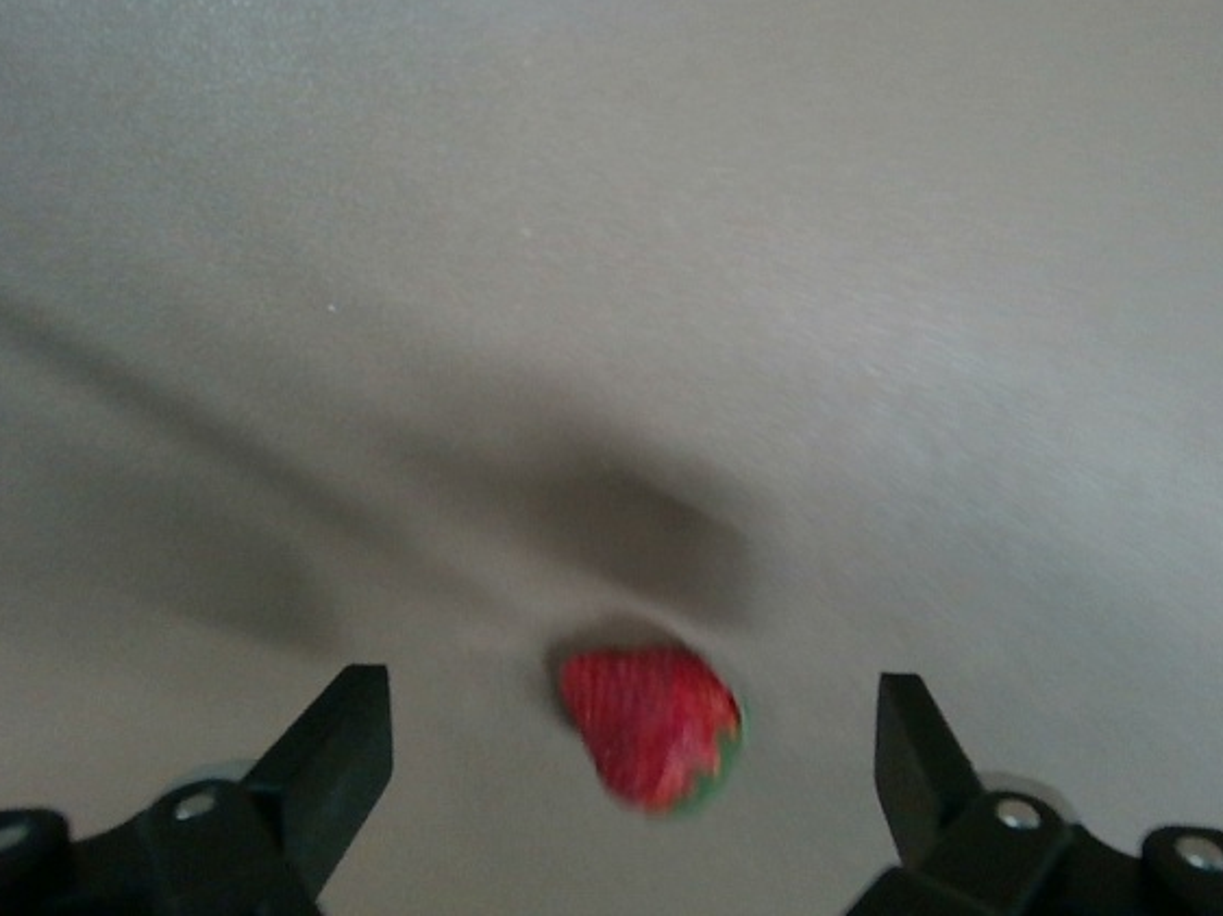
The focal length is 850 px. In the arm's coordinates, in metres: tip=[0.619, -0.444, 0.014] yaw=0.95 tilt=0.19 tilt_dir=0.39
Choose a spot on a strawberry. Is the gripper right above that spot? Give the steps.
Strawberry: at (649, 727)
Spot straight below the gripper: (630, 694)
Offset right in the picture ≈ 0.004 m
Offset up in the picture ≈ -0.007 m
Picture right, in the arm's axes = (cos(yaw), sin(yaw)) = (cos(0.95), sin(0.95)) = (0.582, 0.813)
Picture up, in the arm's axes = (-sin(yaw), cos(yaw)) = (-0.813, 0.582)
Move = offset right * picture right + offset up * picture up = 0.004 * (0.582, 0.813) + (-0.007) * (-0.813, 0.582) = (0.008, -0.001) m
Target = tip + move = (0.619, -0.444) + (0.008, -0.001) = (0.627, -0.445) m
Distance to move = sqrt(0.008^2 + (-0.001)^2) = 0.008 m
Lined up (within 0.02 m)? 0.008 < 0.02, so yes
